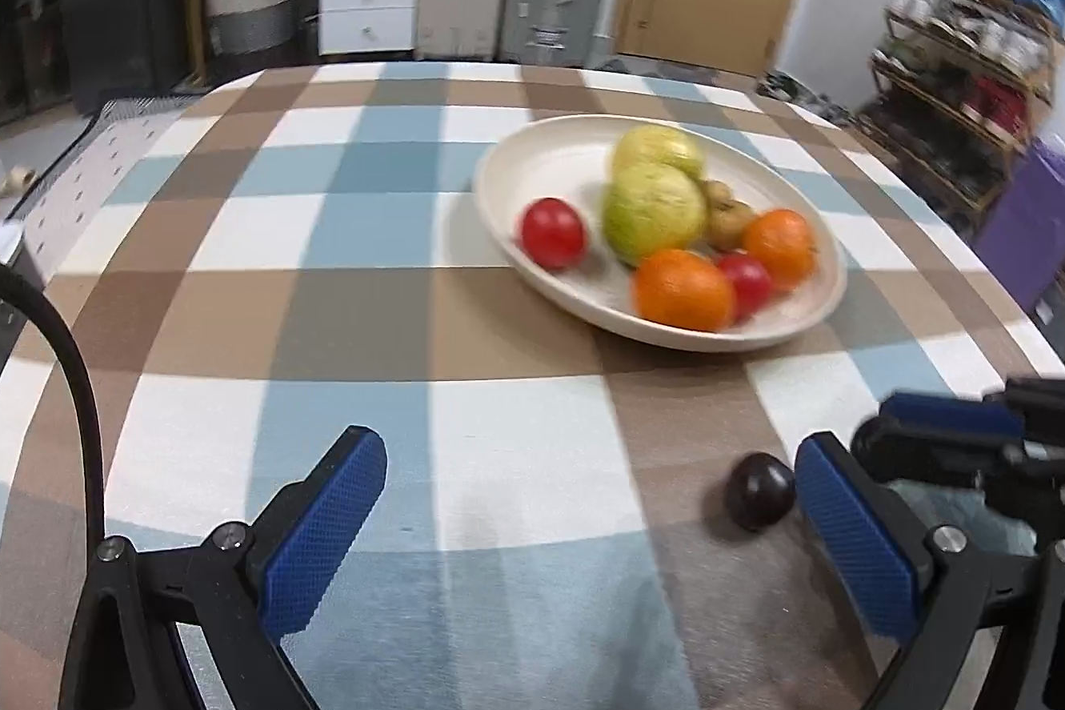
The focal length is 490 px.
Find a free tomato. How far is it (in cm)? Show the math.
Position in the image: (552, 233)
Edges: (527, 208), (579, 261)
Size in the image = √((579 - 527)² + (261 - 208)²) = 74 px
Real size ≈ 3.8 cm
Distance = focal length · real size / size in the image = 490 · 3.8 / 74 = 25.2 cm
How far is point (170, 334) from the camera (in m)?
0.177
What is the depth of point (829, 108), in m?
2.118
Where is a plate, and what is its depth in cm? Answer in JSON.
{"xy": [556, 157], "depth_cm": 33.5}
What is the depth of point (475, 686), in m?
0.113
